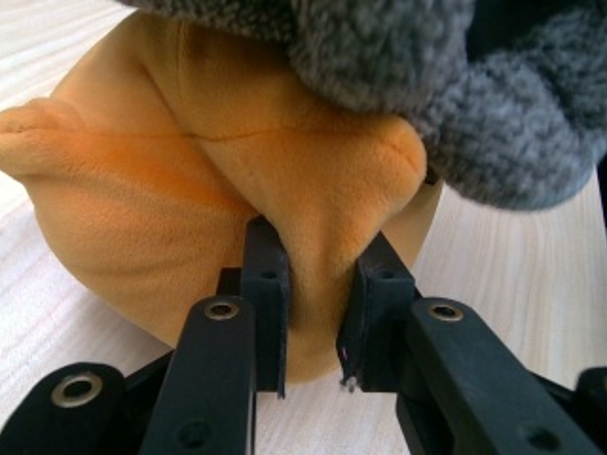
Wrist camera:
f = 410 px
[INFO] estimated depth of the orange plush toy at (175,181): 9.5cm.
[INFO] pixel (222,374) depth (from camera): 5.7cm.
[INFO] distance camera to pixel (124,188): 9.1cm.
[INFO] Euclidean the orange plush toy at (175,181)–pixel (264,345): 4.3cm.
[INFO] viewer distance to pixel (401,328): 7.9cm.
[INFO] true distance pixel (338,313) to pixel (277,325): 1.9cm.
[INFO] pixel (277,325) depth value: 7.9cm.
